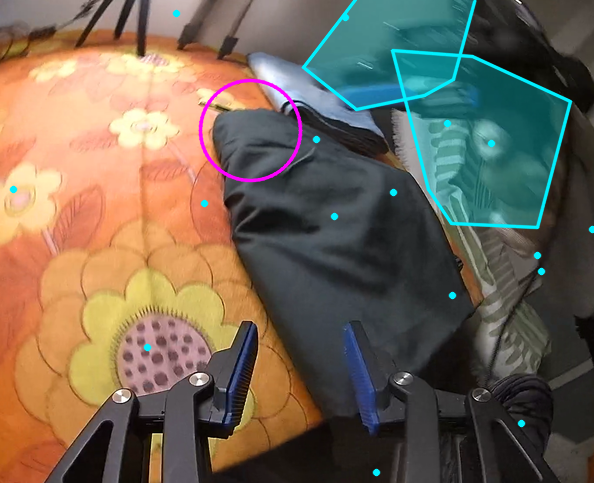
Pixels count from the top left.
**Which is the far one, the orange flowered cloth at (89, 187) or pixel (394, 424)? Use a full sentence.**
Measured from the camera, the farther of the orange flowered cloth at (89, 187) and pixel (394, 424) is the orange flowered cloth at (89, 187).

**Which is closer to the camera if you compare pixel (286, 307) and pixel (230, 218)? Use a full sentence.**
Comparing pixel (286, 307) with pixel (230, 218), the nearer to the camera is pixel (286, 307).

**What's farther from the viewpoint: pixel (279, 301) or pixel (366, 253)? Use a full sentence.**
Of the pair pixel (279, 301) and pixel (366, 253), the one farther out is pixel (366, 253).

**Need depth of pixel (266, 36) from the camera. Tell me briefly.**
The distance between the lens and pixel (266, 36) is 44.8 centimeters.

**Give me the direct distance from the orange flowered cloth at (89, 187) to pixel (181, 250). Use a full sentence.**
The real-world distance between the orange flowered cloth at (89, 187) and pixel (181, 250) is approximately 8.0 centimeters.

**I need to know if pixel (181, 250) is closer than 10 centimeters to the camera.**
no

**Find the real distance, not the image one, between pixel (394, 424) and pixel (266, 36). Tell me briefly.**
distance from pixel (394, 424) to pixel (266, 36) is roughly 63.5 centimeters

